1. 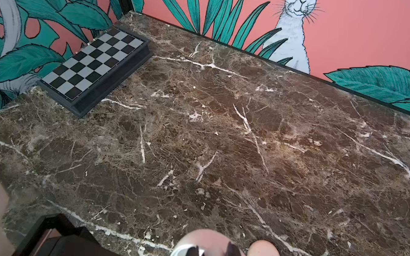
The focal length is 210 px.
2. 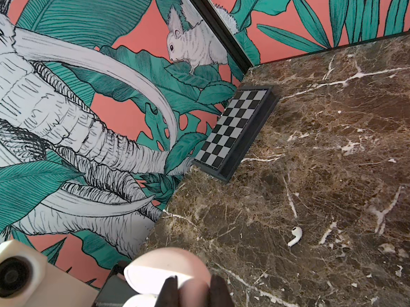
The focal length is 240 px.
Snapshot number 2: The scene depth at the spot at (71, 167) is 57.3 centimeters.
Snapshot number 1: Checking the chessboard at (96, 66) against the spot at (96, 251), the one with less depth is the spot at (96, 251).
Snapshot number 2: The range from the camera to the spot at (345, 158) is 41.1 centimeters.
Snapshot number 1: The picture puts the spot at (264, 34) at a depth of 55.2 centimeters.
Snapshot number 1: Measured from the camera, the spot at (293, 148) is 41.2 centimeters away.
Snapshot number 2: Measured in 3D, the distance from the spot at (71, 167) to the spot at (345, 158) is 59.1 centimeters.
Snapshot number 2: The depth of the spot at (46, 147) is 53.7 centimeters.
